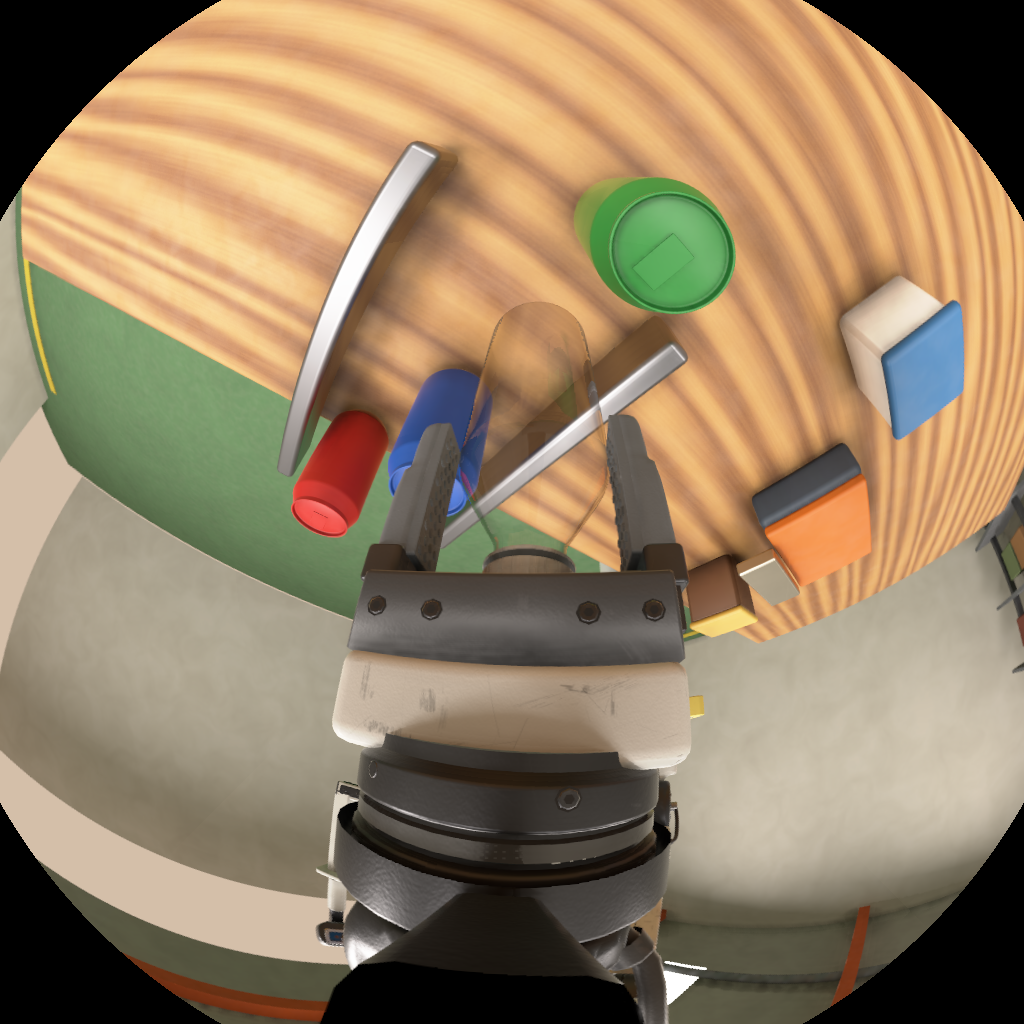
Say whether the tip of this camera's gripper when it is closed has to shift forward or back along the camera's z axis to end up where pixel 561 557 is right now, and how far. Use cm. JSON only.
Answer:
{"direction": "back", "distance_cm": 2.4}

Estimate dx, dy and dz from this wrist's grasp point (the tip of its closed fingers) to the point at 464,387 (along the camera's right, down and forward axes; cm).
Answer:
(-4.3, -6.8, 13.4)

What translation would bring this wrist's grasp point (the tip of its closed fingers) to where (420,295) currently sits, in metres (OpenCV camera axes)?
(-0.077, -0.139, 0.105)

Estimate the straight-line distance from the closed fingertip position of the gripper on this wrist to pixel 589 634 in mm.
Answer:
83

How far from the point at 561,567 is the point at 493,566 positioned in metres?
0.020

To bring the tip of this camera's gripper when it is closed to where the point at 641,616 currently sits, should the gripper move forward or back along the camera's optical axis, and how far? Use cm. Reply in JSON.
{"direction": "back", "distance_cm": 6.4}

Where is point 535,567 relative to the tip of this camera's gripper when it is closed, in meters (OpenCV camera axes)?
(0.000, 0.044, -0.030)

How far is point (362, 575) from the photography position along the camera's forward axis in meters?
0.086

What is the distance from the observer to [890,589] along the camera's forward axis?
67.64 inches

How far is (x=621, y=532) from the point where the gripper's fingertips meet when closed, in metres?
0.051

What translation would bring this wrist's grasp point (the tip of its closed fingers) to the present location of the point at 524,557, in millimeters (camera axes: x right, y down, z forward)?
(-3, 41, -28)

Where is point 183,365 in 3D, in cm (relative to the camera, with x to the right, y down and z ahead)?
(-151.4, -67.5, 103.4)

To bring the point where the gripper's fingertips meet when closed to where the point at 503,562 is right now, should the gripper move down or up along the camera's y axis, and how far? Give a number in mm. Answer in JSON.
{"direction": "down", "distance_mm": 43}

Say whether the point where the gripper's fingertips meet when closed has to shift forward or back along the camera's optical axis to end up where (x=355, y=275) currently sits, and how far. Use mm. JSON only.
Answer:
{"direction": "forward", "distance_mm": 44}

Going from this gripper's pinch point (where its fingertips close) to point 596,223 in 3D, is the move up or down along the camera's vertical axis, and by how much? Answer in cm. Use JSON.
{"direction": "up", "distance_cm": 8.9}

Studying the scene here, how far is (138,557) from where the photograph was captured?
2.158m

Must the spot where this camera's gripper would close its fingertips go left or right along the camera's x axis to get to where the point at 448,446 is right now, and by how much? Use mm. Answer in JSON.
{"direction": "left", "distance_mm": 29}

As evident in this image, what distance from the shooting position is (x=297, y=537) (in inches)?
84.84
